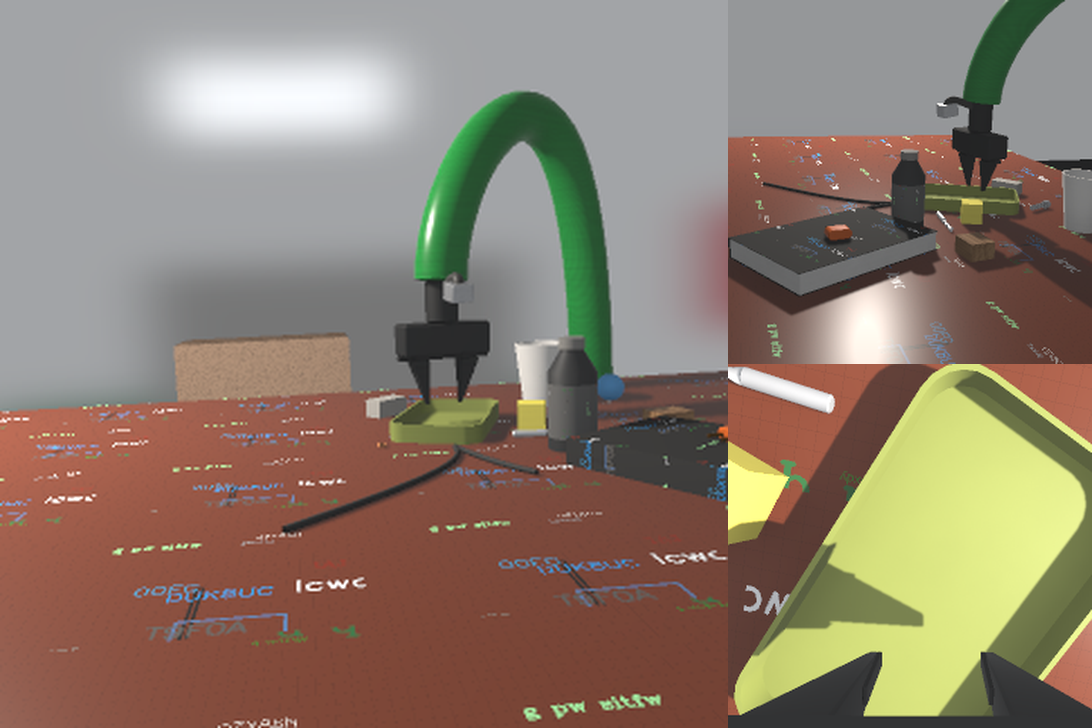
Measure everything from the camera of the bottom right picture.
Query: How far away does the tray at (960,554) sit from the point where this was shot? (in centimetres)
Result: 17 cm.
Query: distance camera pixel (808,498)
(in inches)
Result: 7 in.
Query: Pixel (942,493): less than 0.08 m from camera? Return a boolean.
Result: False
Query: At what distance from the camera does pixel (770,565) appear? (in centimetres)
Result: 18 cm.
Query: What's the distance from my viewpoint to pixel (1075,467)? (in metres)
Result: 0.16 m.
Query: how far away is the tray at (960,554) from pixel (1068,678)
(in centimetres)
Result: 9 cm.
